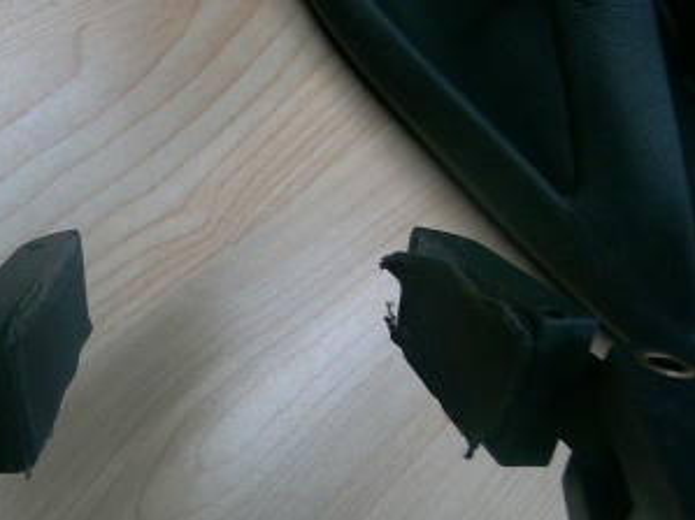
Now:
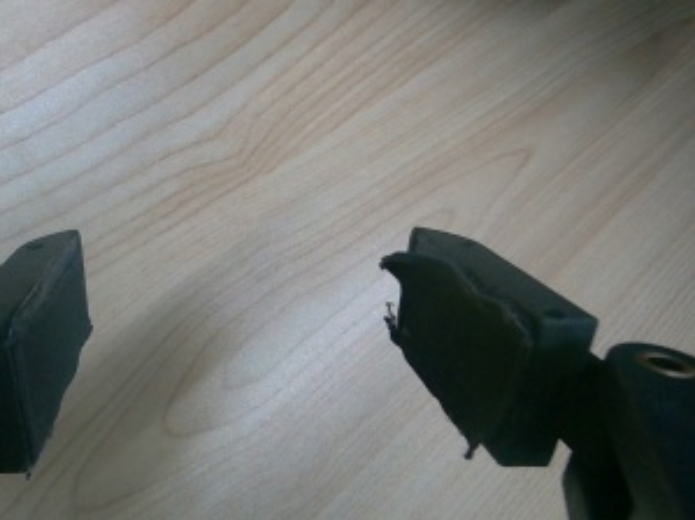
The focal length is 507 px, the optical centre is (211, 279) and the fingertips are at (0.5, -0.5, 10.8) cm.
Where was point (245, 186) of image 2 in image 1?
[211, 260]
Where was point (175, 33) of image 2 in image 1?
[134, 105]
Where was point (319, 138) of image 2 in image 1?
[287, 201]
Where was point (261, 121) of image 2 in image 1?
[226, 190]
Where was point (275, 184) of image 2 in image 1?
[243, 254]
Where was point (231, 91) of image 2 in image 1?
[194, 161]
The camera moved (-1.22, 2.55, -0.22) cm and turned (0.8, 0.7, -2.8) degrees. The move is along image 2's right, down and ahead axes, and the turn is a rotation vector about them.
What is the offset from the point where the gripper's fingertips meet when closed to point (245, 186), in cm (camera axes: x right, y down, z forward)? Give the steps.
Match in image 1: (211, 260)
Lens distortion: small
With the camera's turn undone = (211, 260) rotated by (-0.8, -0.7, 2.8) degrees = (206, 267)
Shift in y = 267 - 186 = 81 px
Pixels from centre = 267 - 279 = -12 px
Depth = (focal length * move down - pixels from centre * move ahead) / shift = (507 * 2.55 - (-12) * (-0.22)) / 81 = (1292.85 - 2.64) / 81 = 1290.21 / 81 = 15.9 cm
Right of the camera = (x - centre x) * depth / focal length = (245 - 211) * 15.9 / 507 = 1.1 cm
Down from the camera = (y - centre y) * depth / focal length = (186 - 279) * 15.9 / 507 = -2.9 cm
Offset = (right, down, depth) - fingertips = (1.1, -2.9, 15.9) - (0.5, -0.5, 10.8) = (0.6, -2.4, 5.1) cm
Would closing now pinch that exact spot? no
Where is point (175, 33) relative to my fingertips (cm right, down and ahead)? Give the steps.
Match in image 1: (134, 105)
Lens distortion: small
With the camera's turn undone = (134, 105) rotated by (-0.8, -0.7, 2.8) degrees = (136, 109)
Shift in y = 109 - 33 = 76 px
Pixels from centre = 109 - 279 = -170 px
Depth = (focal length * move down - pixels from centre * move ahead) / shift = (507 * 2.55 - (-170) * (-0.22)) / 76 = (1292.85 - 37.4) / 76 = 1255.45 / 76 = 16.5 cm
Right of the camera = (x - centre x) * depth / focal length = (175 - 211) * 16.5 / 507 = -1.2 cm
Down from the camera = (y - centre y) * depth / focal length = (33 - 279) * 16.5 / 507 = -8.0 cm
Offset = (right, down, depth) - fingertips = (-1.2, -8.0, 16.5) - (0.5, -0.5, 10.8) = (-1.7, -7.5, 5.7) cm
Would closing now pinch that exact spot? no
